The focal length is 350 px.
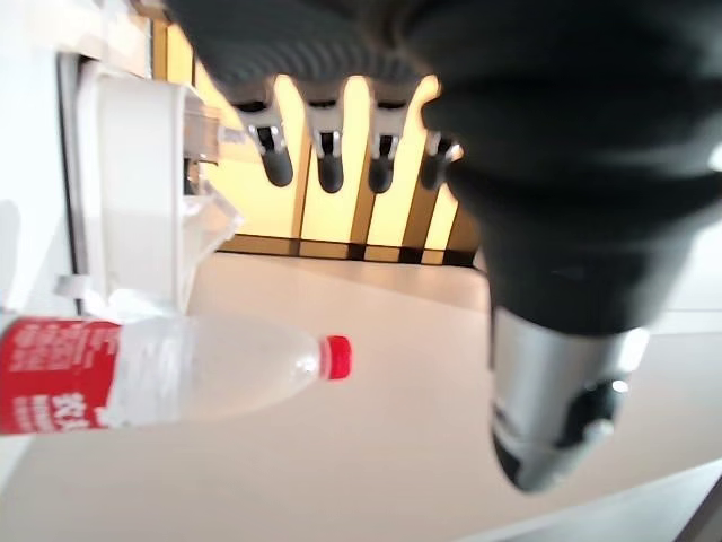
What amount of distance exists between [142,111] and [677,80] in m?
0.390

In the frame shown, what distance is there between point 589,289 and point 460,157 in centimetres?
3.3

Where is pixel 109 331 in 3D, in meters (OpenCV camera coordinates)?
(-0.128, 0.020, 0.177)

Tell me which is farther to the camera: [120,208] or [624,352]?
[120,208]

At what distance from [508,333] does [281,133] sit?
13.4 cm

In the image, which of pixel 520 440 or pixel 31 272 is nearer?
pixel 520 440

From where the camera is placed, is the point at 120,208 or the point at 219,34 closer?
the point at 219,34

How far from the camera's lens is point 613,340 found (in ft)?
0.217

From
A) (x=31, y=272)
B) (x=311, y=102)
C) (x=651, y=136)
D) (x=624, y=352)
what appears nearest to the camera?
(x=651, y=136)

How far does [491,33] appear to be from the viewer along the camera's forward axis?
4.7 cm

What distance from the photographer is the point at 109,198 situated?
1.093 feet

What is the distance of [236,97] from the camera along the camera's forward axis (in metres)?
0.120

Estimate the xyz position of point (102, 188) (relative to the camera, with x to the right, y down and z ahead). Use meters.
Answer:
(-0.243, -0.094, 0.326)

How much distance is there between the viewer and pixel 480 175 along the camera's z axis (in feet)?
0.205

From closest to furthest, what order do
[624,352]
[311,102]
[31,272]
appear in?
[624,352] < [311,102] < [31,272]

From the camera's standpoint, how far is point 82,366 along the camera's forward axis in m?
0.163

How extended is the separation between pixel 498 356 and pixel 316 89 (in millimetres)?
116

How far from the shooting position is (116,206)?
1.109 ft

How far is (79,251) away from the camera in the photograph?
34.0cm

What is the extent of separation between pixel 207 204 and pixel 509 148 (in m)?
0.549

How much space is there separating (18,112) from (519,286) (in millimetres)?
307

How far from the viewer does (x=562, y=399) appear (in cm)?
7.5

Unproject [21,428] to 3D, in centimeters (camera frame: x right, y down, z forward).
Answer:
(-15.8, 6.3, 16.2)
